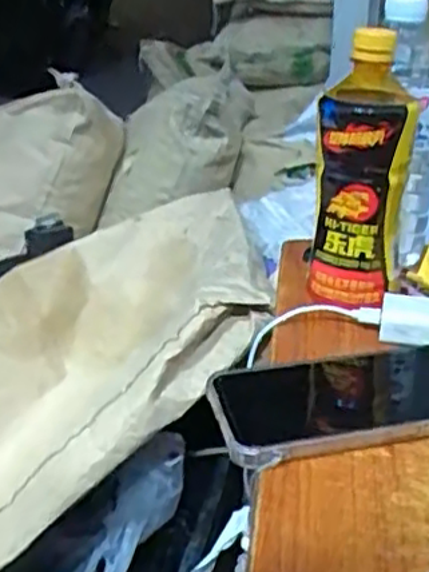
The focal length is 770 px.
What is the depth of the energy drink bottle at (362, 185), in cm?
54.9
